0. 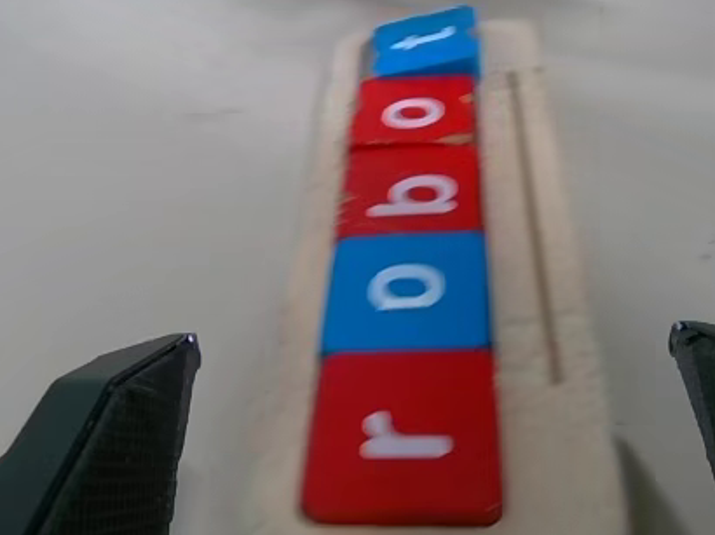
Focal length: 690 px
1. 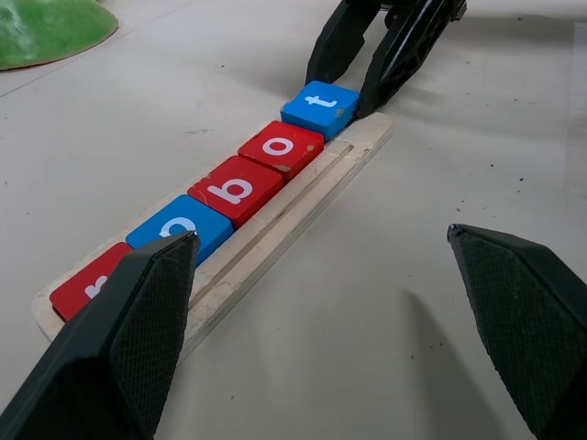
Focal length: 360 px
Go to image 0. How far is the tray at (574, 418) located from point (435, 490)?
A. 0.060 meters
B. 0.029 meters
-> B.
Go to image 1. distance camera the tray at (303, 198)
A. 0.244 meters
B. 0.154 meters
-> B.
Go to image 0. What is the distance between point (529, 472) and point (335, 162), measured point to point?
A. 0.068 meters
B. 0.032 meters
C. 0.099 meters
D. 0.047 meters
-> C.
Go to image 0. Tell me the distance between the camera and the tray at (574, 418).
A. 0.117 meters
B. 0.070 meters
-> A.
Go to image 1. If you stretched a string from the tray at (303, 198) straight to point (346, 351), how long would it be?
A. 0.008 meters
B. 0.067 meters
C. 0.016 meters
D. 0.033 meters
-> B.
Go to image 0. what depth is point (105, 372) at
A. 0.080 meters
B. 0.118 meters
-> A.
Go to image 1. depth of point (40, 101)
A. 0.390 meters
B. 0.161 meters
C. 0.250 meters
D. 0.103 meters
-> C.
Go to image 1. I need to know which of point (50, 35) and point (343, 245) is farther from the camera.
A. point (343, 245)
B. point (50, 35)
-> B.
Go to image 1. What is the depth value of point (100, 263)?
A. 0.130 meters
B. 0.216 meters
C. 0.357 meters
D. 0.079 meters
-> A.
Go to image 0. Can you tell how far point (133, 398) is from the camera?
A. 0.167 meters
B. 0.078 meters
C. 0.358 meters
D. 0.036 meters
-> B.
